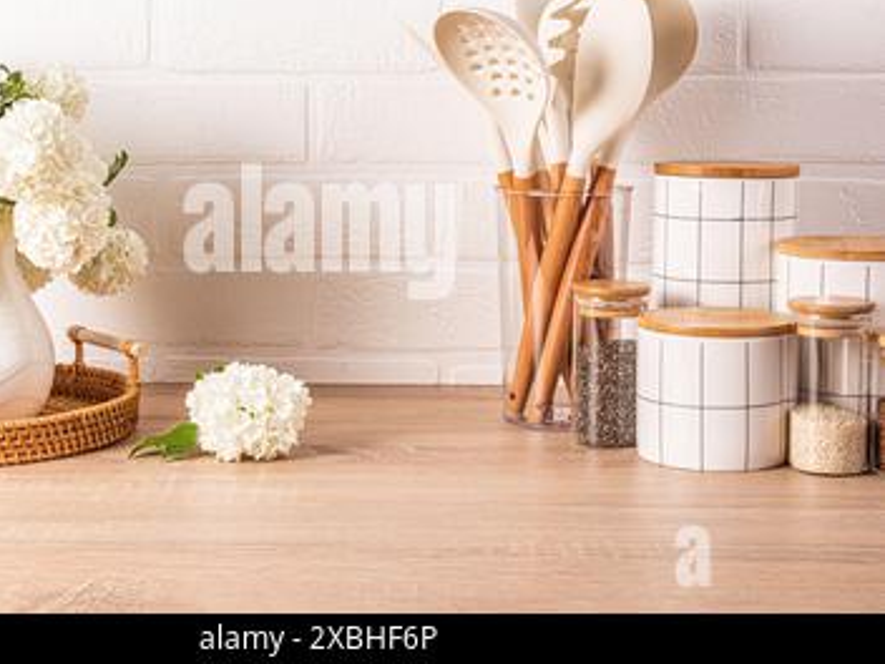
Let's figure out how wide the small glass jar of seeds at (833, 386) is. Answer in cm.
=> 5.0 cm
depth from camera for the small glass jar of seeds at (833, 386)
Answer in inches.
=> 70.2 in
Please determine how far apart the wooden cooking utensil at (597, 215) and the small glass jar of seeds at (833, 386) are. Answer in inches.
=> 8.7 in
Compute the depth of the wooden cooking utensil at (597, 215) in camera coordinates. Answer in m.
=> 1.896 m
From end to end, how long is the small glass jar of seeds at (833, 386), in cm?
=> 12.0 cm
